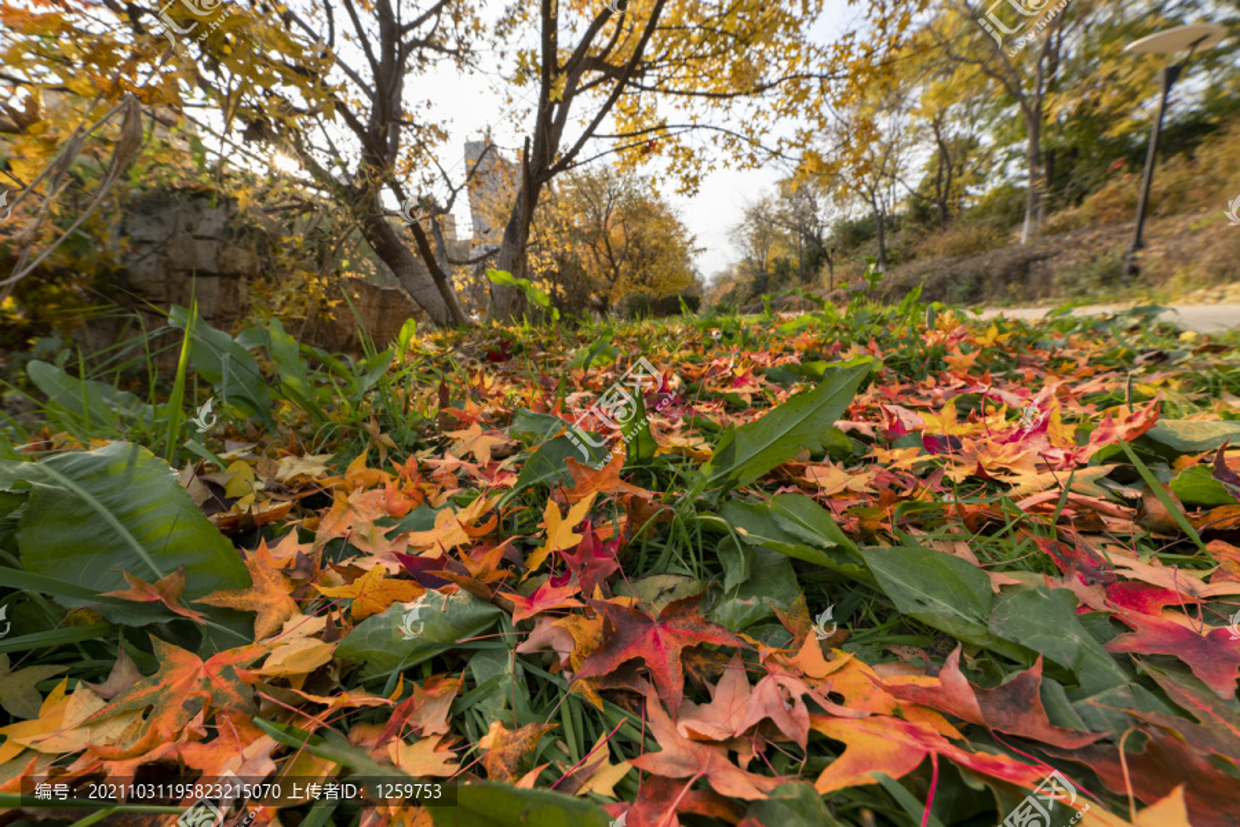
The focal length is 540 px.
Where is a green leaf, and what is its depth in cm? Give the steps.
Location: (781, 432)
Opposite edges: (697, 489), (872, 368)
Apparent size = sqrt((872 - 697)^2 + (489 - 368)^2) = 213 px
True size ≈ 11.8 cm
Distance from the camera = focal length * true size / apparent size = 540 * 11.8 / 213 = 29.9 cm
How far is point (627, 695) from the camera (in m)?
0.232
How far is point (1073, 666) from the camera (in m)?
0.218
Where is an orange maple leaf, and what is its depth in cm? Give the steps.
Location: (182, 693)
Opposite edges: (93, 747), (267, 649)
Apparent size = sqrt((267 - 93)^2 + (747 - 649)^2) = 200 px
True size ≈ 8.5 cm
Distance from the camera = focal length * true size / apparent size = 540 * 8.5 / 200 = 22.9 cm
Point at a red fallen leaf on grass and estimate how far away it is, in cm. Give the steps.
Location: (901, 751)
Opposite edges: (810, 724), (1045, 771)
Apparent size = sqrt((1045 - 810)^2 + (771 - 724)^2) = 240 px
True size ≈ 8.7 cm
Distance from the camera = focal length * true size / apparent size = 540 * 8.7 / 240 = 19.6 cm
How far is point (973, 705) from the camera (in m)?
0.206
